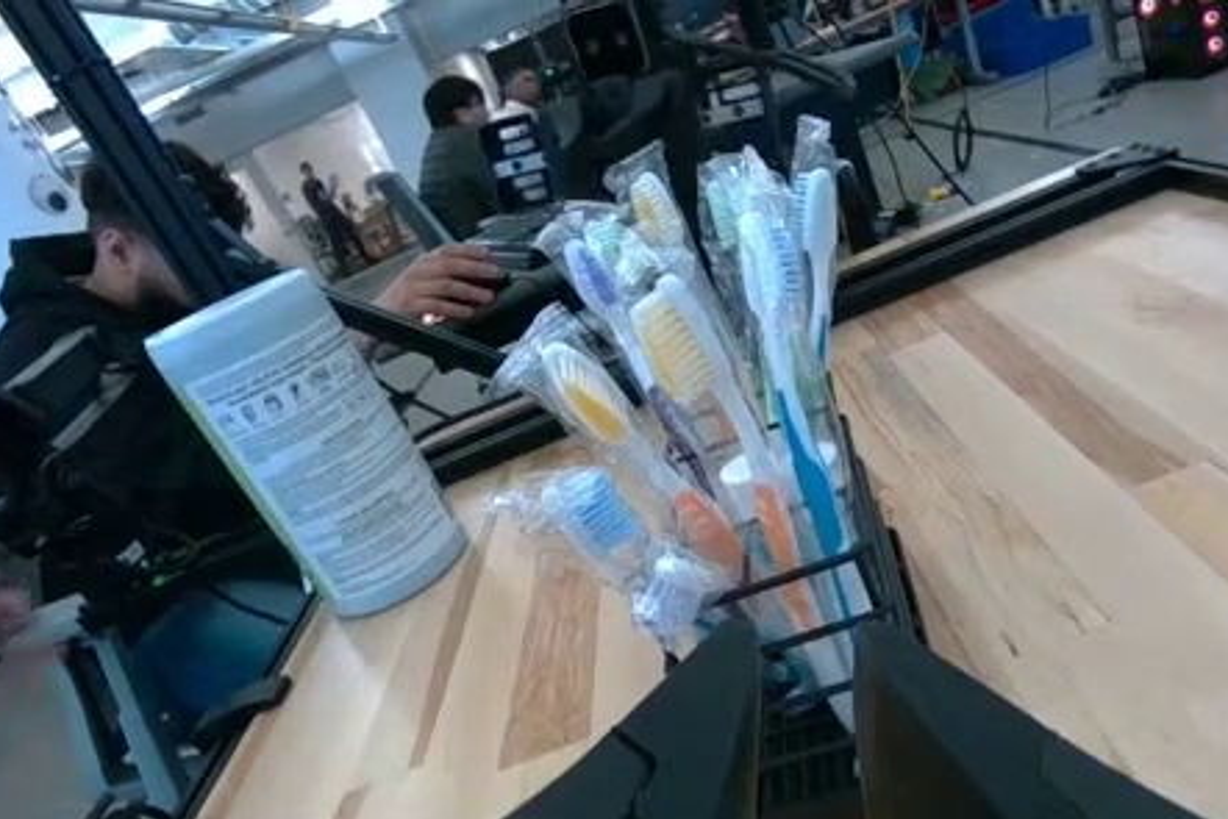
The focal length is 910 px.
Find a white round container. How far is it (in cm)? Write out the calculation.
Pixel: (259, 362)
Edges: (221, 304), (418, 590)
Size in the image = sqrt((418 - 221)^2 + (590 - 304)^2) = 347 px
Actual size: about 21.2 cm
Depth = focal length * actual size / size in the image = 910 * 21.2 / 347 = 55.6 cm
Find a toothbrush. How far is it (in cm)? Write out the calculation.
Pixel: (582, 384)
Edges: (547, 346), (736, 572)
Size in the image = sqrt((736 - 547)^2 + (572 - 346)^2) = 295 px
Actual size: about 7.6 cm
Depth = focal length * actual size / size in the image = 910 * 7.6 / 295 = 23.4 cm
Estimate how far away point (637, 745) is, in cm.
7.3
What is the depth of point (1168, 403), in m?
0.454
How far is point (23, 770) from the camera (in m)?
2.647
